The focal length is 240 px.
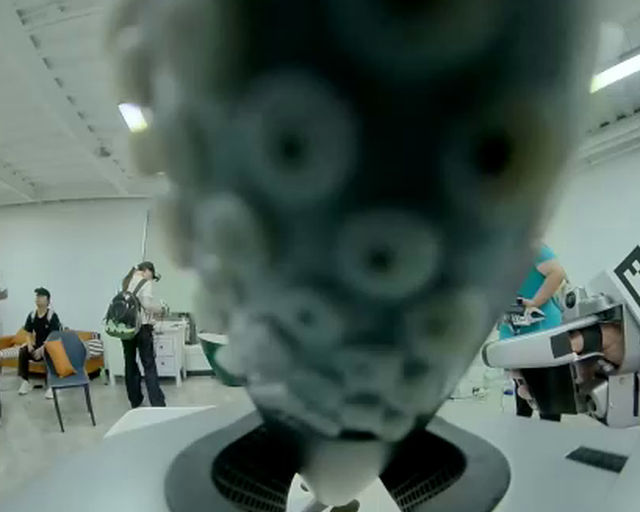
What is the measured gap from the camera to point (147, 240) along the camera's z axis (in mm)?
3100

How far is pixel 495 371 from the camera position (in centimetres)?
231.4

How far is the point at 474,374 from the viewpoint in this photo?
233.7 cm

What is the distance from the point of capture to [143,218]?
3087 mm

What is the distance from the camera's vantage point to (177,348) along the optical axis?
8.515 feet

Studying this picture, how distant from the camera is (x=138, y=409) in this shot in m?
0.854

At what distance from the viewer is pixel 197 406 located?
2.006 metres

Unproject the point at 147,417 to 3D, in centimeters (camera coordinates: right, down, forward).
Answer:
(-84.0, 75.2, 84.2)

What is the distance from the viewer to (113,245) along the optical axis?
9.332 ft

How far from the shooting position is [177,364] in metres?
2.520
